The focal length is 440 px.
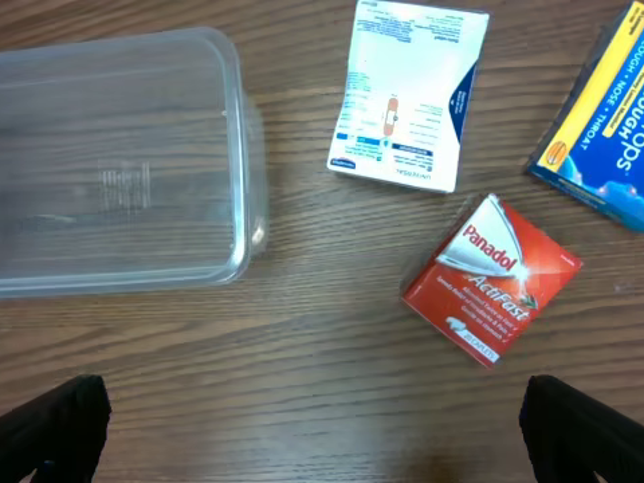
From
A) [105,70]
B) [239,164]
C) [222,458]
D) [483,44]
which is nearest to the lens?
[239,164]

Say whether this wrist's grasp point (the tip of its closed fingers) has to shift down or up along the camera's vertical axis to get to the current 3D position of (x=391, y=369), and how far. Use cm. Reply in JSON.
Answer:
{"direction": "down", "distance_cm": 5.6}

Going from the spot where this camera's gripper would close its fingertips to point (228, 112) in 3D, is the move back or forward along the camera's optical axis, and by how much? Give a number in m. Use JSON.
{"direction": "forward", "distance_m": 0.127}

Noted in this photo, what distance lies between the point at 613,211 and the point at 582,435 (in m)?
0.24

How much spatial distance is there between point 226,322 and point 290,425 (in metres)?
0.09

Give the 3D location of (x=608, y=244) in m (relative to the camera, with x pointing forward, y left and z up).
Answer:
(0.291, -0.189, -0.002)

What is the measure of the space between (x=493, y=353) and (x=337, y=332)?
0.10m

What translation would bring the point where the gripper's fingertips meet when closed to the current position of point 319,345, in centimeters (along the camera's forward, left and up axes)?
(22.1, -0.1, -4.1)

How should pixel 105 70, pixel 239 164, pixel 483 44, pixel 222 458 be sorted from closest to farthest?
pixel 239 164, pixel 105 70, pixel 483 44, pixel 222 458

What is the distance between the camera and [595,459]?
0.07 meters

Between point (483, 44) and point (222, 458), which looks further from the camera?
point (222, 458)

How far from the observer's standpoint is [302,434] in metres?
0.32

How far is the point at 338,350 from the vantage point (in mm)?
314

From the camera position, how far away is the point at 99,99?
0.33 m

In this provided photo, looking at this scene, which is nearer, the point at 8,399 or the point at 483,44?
the point at 483,44

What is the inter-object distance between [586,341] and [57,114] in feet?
1.39

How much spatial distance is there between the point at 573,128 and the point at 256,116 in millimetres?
206

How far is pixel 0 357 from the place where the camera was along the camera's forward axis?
0.35 metres

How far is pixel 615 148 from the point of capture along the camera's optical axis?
259mm

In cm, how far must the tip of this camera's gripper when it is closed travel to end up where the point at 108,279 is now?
19.6

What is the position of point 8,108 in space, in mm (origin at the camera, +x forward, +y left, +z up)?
(339, 252, 107)

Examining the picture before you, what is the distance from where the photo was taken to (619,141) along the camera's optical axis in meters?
0.26

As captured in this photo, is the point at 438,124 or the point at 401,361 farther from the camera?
the point at 401,361

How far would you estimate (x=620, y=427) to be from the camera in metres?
0.07

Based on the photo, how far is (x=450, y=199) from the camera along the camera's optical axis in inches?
11.90

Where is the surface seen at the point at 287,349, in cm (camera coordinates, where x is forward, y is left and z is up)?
(31.8, 2.5, -7.9)

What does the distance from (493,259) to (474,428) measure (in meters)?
0.12
